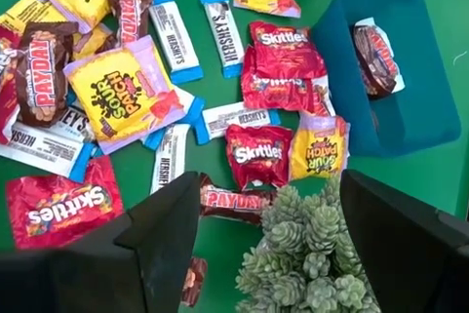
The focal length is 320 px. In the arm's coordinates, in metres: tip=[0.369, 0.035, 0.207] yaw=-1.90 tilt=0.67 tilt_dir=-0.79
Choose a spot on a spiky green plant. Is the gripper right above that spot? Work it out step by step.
Spiky green plant: at (302, 245)
Where the gripper would land: (175, 206)
Offset right in the image ≈ 0.078 m
Offset up in the image ≈ -0.029 m
Image right, in the arm's axes = (cos(yaw), sin(yaw)) = (cos(-1.90), sin(-1.90)) = (-0.323, -0.946)
Image up, in the arm's axes = (-sin(yaw), cos(yaw)) = (0.946, -0.323)
Move = offset right × image right + offset up × image up = 0.078 × (-0.323, -0.946) + (-0.029) × (0.946, -0.323) = (-0.053, -0.064) m
New position = tip + move = (0.369, 0.035) + (-0.053, -0.064) = (0.316, -0.029) m
Length of the move = √((-0.053)² + (-0.064)²) = 0.083 m
Lined up (within 0.02 m)? 0.083 ≥ 0.02, so no
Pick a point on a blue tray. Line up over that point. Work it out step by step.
Blue tray: at (425, 87)
Where the gripper would land: (175, 206)
Offset right in the image ≈ 0.290 m
Offset up in the image ≈ 0.142 m
Image right, in the arm's axes = (cos(yaw), sin(yaw)) = (cos(-1.90), sin(-1.90)) = (-0.323, -0.946)
Image up, in the arm's axes = (-sin(yaw), cos(yaw)) = (0.946, -0.323)
Move = offset right × image right + offset up × image up = 0.290 × (-0.323, -0.946) + 0.142 × (0.946, -0.323) = (0.041, -0.320) m
New position = tip + move = (0.369, 0.035) + (0.041, -0.320) = (0.410, -0.285) m
Length of the move = √(0.041² + (-0.320)²) = 0.323 m
Lined up before the move (within 0.02 m)? 0.323 ≥ 0.02, so no
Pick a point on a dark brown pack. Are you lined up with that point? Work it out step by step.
Dark brown pack: at (374, 58)
Where the gripper would land: (175, 206)
Offset right in the image ≈ 0.219 m
Offset up in the image ≈ 0.170 m
Image right, in the arm's axes = (cos(yaw), sin(yaw)) = (cos(-1.90), sin(-1.90)) = (-0.323, -0.946)
Image up, in the arm's axes = (-sin(yaw), cos(yaw)) = (0.946, -0.323)
Move = offset right × image right + offset up × image up = 0.219 × (-0.323, -0.946) + 0.170 × (0.946, -0.323) = (0.090, -0.262) m
New position = tip + move = (0.369, 0.035) + (0.090, -0.262) = (0.459, -0.227) m
Length of the move = √(0.090² + (-0.262)²) = 0.277 m
Lined up (within 0.02 m)? 0.277 ≥ 0.02, so no
